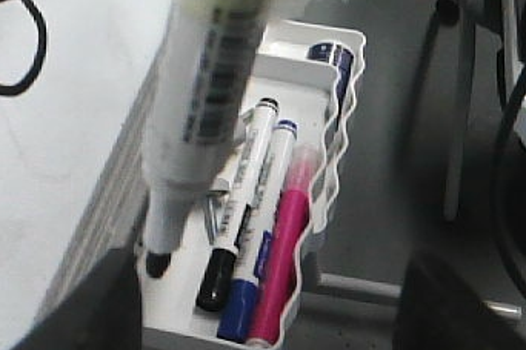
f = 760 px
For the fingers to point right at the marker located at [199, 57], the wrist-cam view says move up.
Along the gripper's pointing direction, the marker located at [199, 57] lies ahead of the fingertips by 10 millimetres.
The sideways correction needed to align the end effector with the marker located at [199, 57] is 10 millimetres left.
